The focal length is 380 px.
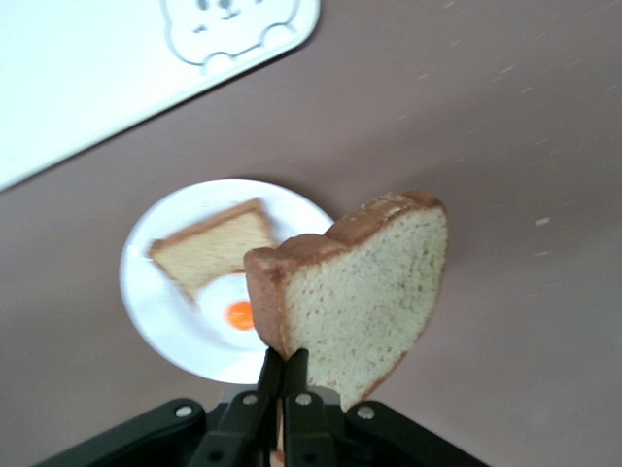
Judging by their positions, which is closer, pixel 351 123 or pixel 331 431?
pixel 331 431

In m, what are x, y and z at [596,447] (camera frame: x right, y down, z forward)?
(0.374, 0.280, 0.495)

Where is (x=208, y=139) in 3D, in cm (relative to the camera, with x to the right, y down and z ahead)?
(-9.8, -8.9, 35.1)

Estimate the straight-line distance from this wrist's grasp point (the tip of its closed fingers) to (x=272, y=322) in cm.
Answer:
3.2

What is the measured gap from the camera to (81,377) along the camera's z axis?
446mm

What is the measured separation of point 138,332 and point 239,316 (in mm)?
128

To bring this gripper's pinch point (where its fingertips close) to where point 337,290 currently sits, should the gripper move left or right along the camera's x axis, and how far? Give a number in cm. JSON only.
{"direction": "right", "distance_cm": 2.1}

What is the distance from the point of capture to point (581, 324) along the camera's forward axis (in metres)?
0.427

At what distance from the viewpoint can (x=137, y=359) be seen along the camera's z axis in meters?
0.438

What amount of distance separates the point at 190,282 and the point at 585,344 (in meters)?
0.454

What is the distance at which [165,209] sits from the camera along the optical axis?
0.344 m

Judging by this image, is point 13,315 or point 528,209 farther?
point 13,315

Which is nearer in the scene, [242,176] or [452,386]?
[242,176]

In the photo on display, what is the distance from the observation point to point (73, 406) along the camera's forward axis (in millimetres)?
462

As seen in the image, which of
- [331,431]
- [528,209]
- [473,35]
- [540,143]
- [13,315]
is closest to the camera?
[331,431]

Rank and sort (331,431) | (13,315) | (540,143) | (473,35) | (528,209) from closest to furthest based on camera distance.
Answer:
(331,431), (473,35), (540,143), (528,209), (13,315)

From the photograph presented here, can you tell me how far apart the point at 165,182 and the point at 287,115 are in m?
0.135

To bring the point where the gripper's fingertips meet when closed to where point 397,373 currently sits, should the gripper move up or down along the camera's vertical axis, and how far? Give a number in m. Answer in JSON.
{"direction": "down", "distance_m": 0.105}

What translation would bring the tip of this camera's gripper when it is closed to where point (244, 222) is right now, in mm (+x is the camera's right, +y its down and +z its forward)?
(-52, -71, 178)

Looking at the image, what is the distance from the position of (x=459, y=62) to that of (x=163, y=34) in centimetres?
25.6

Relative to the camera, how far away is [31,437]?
1.570ft

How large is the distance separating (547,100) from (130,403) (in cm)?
56.4

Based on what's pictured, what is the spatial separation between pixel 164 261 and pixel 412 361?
0.982 ft

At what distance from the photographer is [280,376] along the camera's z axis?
139mm

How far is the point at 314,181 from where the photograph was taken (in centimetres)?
36.6

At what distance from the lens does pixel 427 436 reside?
0.325ft

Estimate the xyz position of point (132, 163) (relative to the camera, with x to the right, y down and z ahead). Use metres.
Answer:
(-0.173, -0.068, 0.357)
